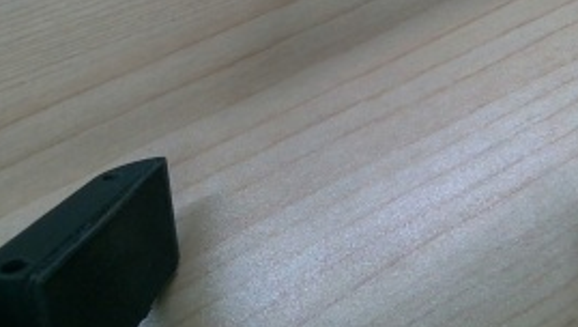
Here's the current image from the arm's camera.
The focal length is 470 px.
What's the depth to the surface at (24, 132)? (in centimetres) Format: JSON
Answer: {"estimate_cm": 6.0}
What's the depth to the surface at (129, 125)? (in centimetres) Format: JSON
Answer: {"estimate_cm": 5.9}
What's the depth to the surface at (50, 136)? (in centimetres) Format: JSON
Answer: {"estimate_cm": 6.0}
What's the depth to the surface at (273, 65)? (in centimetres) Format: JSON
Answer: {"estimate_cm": 6.0}
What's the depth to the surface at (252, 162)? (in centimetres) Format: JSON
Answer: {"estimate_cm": 5.5}
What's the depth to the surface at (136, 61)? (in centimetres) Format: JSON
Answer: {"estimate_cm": 6.3}
